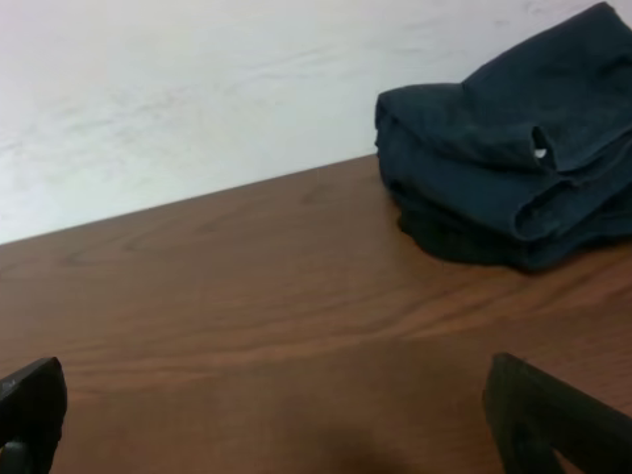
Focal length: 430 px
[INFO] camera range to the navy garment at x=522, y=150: 29 centimeters
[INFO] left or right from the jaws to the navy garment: right
